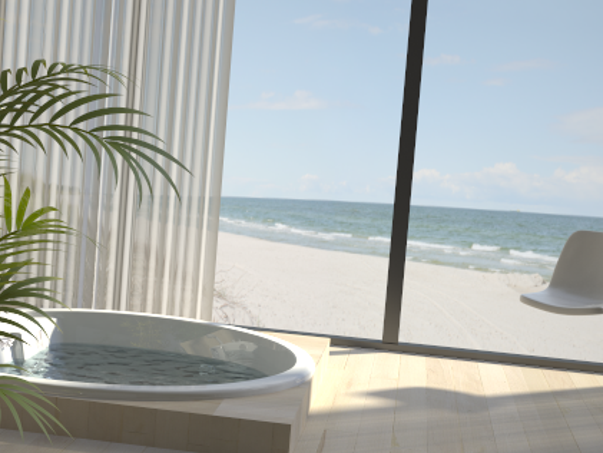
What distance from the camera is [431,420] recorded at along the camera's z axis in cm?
475

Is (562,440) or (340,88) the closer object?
(562,440)

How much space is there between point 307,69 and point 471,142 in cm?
226

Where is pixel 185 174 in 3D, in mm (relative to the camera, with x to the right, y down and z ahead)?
(-556, -250, 6035)

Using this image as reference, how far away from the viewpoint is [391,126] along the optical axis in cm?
1624

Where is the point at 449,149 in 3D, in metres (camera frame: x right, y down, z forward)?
(1.84, -0.97, 16.23)

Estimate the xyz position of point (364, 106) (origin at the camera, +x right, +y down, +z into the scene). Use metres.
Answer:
(0.79, -1.52, 16.22)

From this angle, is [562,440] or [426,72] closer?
[562,440]

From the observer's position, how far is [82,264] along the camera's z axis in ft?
20.1

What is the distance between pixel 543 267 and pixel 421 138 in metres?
2.20

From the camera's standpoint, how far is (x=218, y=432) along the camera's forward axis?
157 inches

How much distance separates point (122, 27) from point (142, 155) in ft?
11.9

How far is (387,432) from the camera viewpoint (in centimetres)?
450

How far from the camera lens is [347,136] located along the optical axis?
16262 millimetres

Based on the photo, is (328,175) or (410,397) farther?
(328,175)

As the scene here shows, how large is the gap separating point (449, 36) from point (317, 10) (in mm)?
1679

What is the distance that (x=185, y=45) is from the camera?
19.8 feet

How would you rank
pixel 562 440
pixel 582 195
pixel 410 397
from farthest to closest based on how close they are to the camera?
pixel 582 195, pixel 410 397, pixel 562 440

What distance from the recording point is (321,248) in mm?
16371

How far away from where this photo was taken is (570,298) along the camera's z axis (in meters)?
5.62

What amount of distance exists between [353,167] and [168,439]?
12407mm

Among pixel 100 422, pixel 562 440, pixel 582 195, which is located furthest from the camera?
pixel 582 195

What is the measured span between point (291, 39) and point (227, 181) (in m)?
1.97
